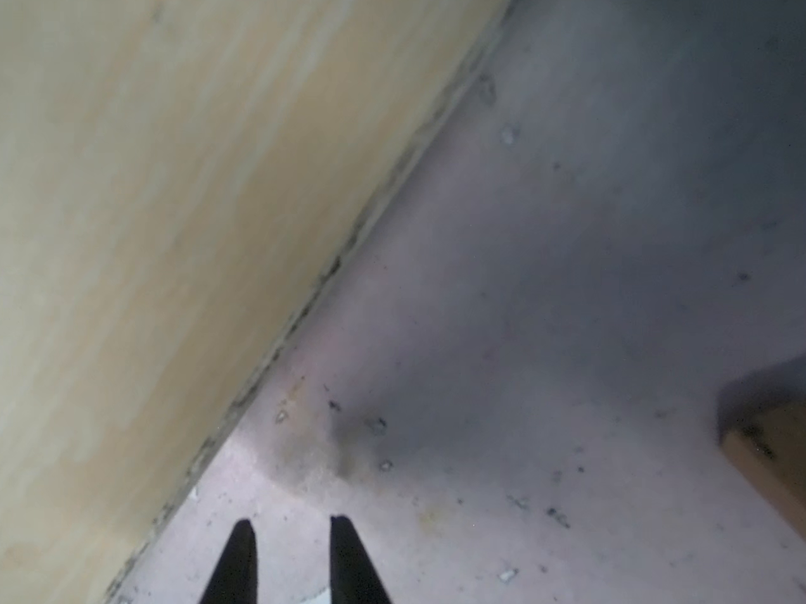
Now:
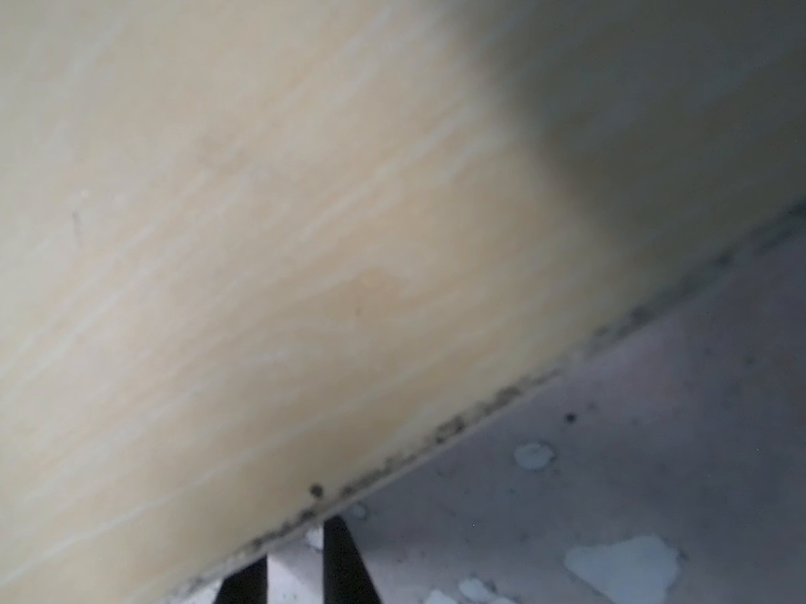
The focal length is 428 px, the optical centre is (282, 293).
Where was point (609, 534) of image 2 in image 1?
[304, 591]
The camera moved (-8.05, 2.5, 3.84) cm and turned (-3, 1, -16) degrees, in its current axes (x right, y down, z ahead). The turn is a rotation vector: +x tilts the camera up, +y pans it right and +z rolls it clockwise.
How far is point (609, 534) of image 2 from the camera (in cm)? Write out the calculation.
In image 1: (304, 591)
Lens distortion: small, but non-square pixels can throw off triangulation
Depth ~ 8.3 cm
